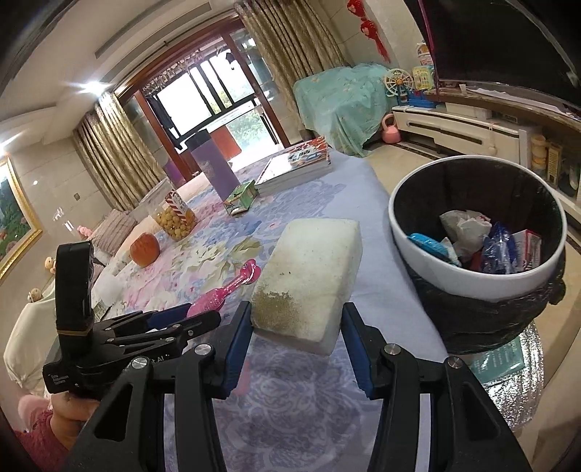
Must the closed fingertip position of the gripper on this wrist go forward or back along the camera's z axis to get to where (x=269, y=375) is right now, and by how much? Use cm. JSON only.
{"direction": "forward", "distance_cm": 3.4}

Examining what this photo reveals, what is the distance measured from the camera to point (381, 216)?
0.783 feet

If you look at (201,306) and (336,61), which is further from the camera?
(336,61)

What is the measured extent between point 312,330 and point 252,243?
24.4 cm

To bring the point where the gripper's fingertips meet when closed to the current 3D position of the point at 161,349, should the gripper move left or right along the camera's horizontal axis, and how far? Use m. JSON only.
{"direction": "left", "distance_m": 0.080}

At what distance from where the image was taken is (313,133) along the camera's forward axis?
7.647 feet

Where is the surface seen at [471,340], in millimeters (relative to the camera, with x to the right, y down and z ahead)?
(155, 79, 141)

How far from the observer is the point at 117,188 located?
2.133 meters

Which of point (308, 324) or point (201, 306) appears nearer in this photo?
point (308, 324)

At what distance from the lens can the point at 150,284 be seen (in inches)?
16.00

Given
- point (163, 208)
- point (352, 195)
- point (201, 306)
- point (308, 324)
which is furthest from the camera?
point (163, 208)

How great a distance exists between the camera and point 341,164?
16.02 inches

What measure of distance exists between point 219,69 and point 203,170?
378.5 cm

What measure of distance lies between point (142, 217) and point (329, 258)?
2.810 metres

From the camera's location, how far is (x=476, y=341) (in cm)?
13.8

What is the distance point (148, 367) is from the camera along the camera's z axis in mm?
60

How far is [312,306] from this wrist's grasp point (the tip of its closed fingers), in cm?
3.1

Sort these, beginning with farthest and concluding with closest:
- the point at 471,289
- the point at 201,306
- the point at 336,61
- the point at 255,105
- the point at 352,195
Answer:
the point at 255,105 → the point at 336,61 → the point at 352,195 → the point at 201,306 → the point at 471,289

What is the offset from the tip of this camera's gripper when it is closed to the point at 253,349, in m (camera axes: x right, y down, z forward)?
(-0.039, 0.054, 0.060)

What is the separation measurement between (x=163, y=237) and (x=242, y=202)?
353 millimetres

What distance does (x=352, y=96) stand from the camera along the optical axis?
4.847 feet

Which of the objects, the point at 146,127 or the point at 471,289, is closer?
the point at 471,289

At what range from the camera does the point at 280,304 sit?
10.5 centimetres

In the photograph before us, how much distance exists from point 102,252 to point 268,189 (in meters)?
2.175

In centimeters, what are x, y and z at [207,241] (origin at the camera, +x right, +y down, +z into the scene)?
(-17.1, -1.8, 41.8)

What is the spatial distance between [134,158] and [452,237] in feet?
9.782

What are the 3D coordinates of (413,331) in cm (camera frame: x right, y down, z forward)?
(8.4, 5.8, 13.8)
